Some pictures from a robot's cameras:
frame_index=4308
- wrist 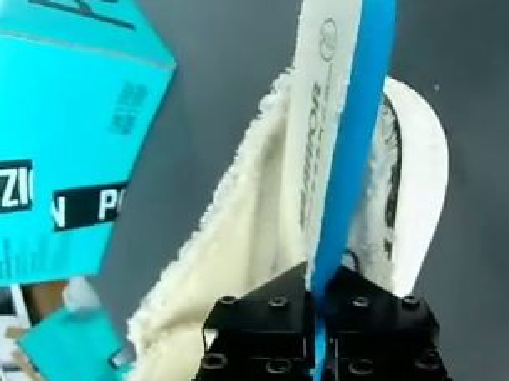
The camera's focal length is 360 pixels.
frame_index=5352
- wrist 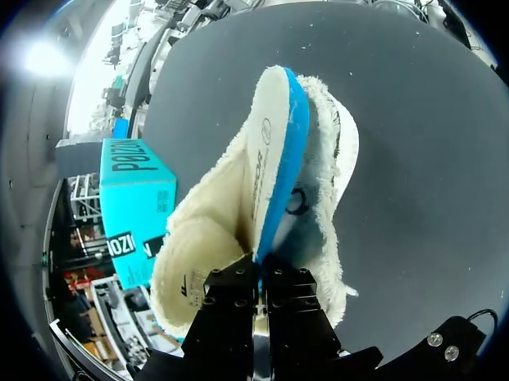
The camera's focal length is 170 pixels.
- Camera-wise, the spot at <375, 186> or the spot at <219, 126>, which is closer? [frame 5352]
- the spot at <375, 186>
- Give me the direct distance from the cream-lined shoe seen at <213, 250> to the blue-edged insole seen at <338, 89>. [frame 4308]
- 7.2 centimetres
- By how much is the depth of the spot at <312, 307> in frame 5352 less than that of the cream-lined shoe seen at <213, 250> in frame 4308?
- 6.4 centimetres
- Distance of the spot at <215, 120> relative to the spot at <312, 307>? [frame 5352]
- 24.6 centimetres
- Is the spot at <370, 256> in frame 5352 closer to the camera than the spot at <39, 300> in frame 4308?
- yes
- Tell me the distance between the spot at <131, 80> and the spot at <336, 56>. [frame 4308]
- 20.7 centimetres
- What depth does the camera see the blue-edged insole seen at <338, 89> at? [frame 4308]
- 8.2 centimetres
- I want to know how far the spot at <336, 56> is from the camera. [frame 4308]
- 8.3 centimetres
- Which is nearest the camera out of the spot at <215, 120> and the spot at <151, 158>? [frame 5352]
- the spot at <215, 120>
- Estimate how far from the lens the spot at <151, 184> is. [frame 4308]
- 29.8 centimetres
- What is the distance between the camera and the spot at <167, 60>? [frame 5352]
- 40.9 centimetres
